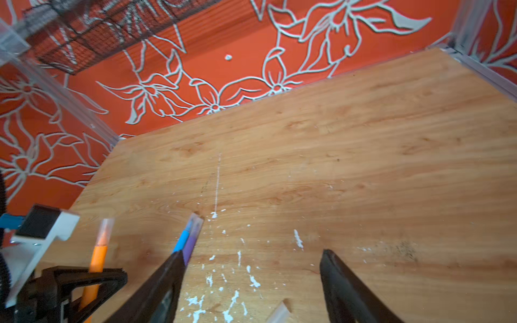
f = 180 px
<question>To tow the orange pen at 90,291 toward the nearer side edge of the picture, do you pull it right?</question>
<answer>no</answer>
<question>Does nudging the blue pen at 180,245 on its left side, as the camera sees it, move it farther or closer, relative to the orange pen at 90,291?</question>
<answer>farther</answer>
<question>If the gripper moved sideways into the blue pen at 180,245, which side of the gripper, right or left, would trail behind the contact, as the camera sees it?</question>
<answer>right</answer>
